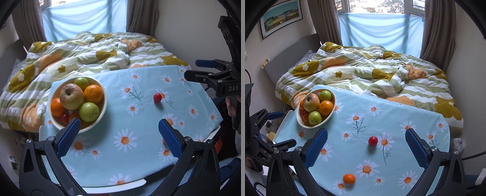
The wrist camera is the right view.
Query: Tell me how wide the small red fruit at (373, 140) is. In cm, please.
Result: 2.8 cm
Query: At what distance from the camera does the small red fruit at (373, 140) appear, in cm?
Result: 25.2 cm
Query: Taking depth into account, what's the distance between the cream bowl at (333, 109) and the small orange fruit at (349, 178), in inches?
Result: 9.3 in
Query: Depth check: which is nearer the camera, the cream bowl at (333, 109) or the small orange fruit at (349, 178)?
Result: The small orange fruit
